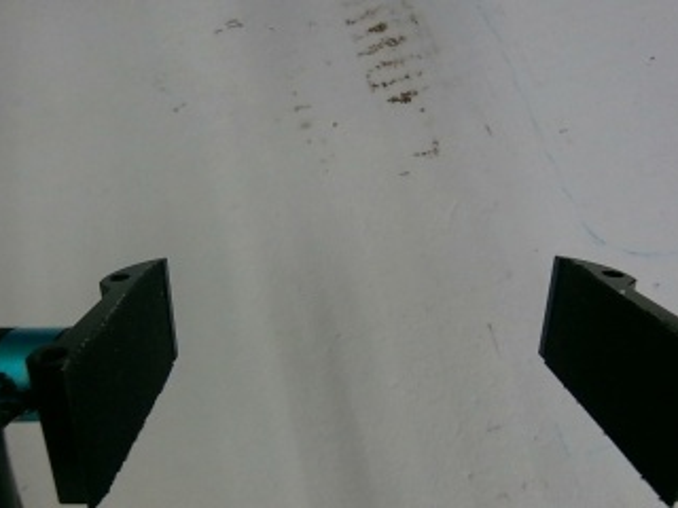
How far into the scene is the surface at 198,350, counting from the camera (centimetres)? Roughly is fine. Looks like 21 cm.
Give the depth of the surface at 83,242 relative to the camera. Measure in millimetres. 217 mm.
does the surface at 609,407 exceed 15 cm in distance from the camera No.
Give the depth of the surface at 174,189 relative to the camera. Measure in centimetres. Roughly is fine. It's about 23 cm away.
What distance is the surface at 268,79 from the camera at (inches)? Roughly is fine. Roughly 10 in.
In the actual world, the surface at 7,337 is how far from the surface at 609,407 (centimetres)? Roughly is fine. Best guess: 10 cm.
